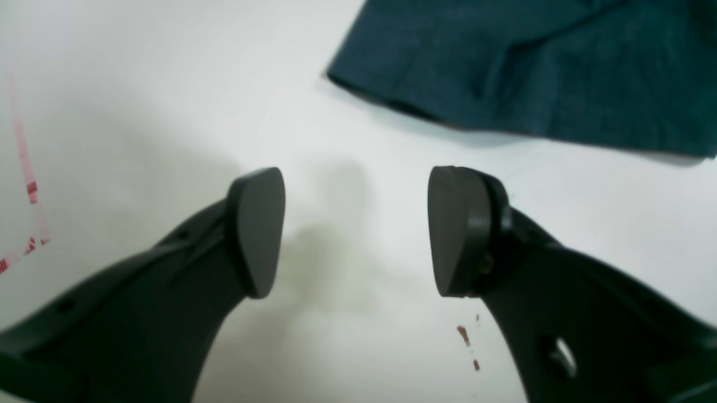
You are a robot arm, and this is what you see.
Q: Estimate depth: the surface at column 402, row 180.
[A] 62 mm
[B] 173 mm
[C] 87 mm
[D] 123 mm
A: [B]
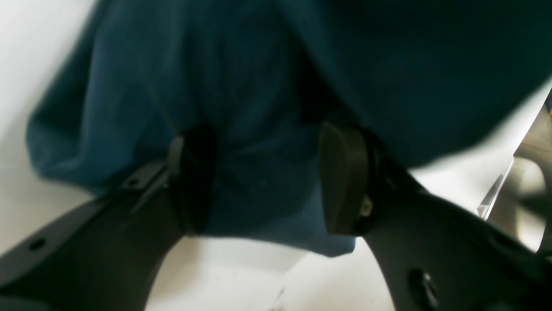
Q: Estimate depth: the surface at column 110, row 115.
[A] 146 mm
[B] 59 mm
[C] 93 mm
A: [C]
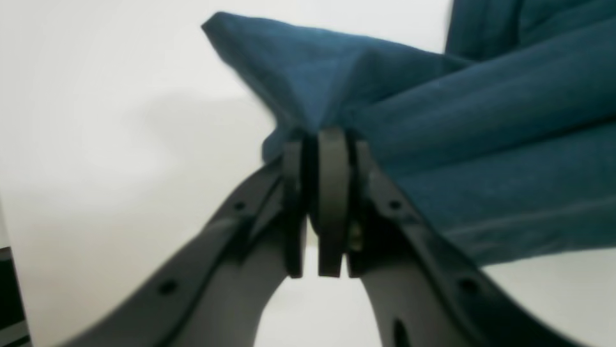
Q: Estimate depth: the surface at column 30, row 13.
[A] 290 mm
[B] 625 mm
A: [A]
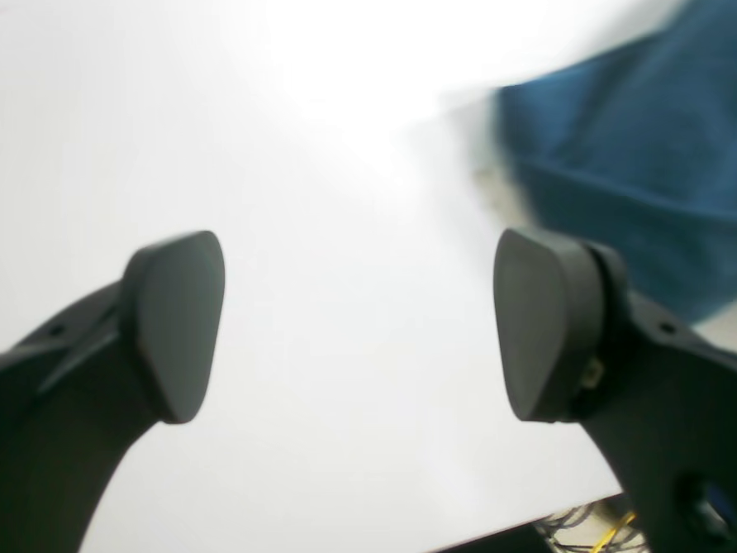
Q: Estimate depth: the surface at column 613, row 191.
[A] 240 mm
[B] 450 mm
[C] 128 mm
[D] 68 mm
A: [A]
